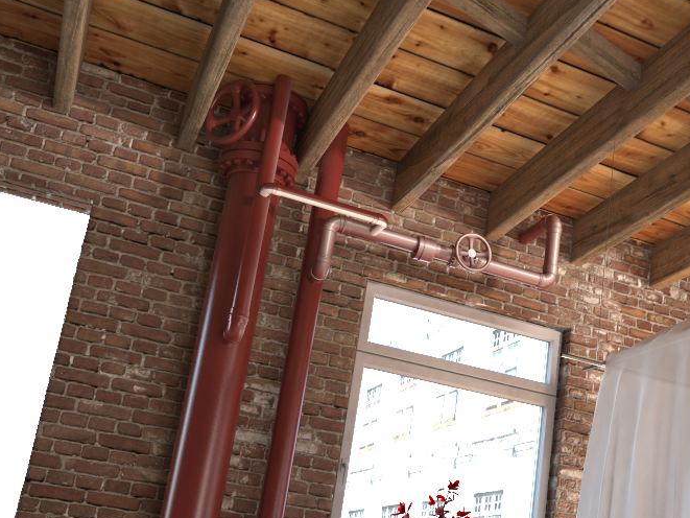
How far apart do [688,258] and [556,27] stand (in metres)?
2.24

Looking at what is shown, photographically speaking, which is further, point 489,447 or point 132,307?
point 489,447

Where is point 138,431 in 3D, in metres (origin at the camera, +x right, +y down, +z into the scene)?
(-0.96, 0.81, 4.39)

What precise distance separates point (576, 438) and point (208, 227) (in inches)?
92.8

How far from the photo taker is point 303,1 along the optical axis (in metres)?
4.12

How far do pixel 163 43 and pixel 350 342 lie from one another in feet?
5.58

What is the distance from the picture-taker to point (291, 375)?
4454 millimetres

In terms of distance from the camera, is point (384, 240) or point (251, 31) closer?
point (251, 31)

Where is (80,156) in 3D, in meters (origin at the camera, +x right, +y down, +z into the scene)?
(-1.26, -0.48, 4.70)

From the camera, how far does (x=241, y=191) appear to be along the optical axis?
4596 mm

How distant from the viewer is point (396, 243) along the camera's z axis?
469 centimetres

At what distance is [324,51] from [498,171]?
129cm

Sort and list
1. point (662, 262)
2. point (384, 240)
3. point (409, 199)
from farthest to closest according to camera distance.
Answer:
point (662, 262) > point (409, 199) > point (384, 240)

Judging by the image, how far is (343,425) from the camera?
15.5ft

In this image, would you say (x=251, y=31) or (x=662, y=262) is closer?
(x=251, y=31)

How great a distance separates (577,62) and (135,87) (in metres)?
2.21

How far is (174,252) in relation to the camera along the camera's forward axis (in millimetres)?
4708

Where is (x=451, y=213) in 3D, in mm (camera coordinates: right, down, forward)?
(606, -260, 5283)

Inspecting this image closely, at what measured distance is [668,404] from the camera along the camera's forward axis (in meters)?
3.29

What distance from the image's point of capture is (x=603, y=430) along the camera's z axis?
359cm

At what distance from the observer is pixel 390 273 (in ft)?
16.6

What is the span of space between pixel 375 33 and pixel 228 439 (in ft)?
6.20

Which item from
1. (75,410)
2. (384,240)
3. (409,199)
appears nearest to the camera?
(75,410)
